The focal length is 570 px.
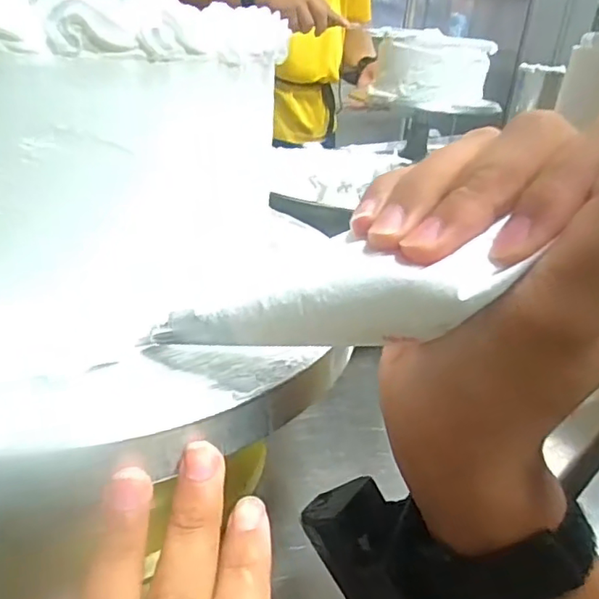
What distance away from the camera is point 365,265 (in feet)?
0.543

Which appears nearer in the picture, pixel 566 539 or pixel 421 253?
pixel 421 253

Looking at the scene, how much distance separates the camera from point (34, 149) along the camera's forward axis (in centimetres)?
17.3

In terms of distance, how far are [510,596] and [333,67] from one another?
1250 mm

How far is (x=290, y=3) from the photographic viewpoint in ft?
3.392

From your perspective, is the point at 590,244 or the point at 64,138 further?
the point at 64,138

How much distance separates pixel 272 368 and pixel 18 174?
106 millimetres

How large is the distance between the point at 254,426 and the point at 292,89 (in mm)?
1151

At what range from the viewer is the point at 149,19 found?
173 millimetres

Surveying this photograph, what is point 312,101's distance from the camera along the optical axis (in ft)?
4.166

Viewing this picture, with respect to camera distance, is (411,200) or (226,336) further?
(226,336)

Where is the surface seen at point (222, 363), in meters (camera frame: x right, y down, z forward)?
(-0.029, 0.024, 0.211)

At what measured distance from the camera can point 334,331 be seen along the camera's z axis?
0.173m

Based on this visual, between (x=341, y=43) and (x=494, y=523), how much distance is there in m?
1.294

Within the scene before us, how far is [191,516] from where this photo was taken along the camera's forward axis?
172 millimetres

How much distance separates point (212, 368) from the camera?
20.9cm

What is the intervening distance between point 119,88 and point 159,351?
9.5 cm

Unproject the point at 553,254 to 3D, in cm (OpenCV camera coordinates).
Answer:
(6.2, -1.1, 13.8)

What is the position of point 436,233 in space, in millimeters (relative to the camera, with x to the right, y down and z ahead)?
(37, -18, 154)

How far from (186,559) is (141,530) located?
1.6 cm

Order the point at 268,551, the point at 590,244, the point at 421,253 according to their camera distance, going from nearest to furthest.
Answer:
the point at 590,244 < the point at 421,253 < the point at 268,551

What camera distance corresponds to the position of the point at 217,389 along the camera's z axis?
0.199 meters

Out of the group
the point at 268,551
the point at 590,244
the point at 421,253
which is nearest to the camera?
the point at 590,244
